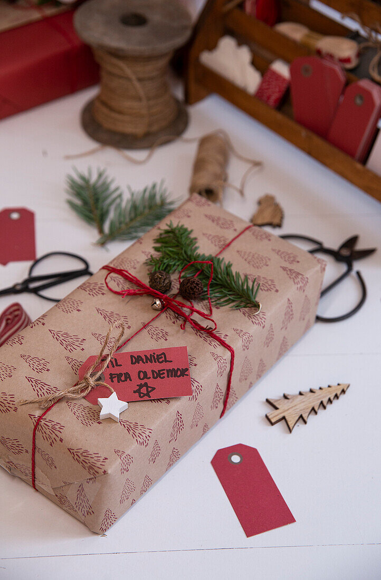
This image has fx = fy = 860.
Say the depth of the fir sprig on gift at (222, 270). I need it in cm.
It's about 72.1 cm away.
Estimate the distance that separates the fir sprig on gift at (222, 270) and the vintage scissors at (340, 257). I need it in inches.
About 7.2 in, straight-line.
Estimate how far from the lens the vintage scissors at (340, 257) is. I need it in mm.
I'd say 858 mm.
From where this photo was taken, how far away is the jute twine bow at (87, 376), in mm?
Looks like 640 mm.
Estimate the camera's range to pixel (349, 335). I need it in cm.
The camera is 80.2 cm from pixel (349, 335).
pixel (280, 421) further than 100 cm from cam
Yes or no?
No.
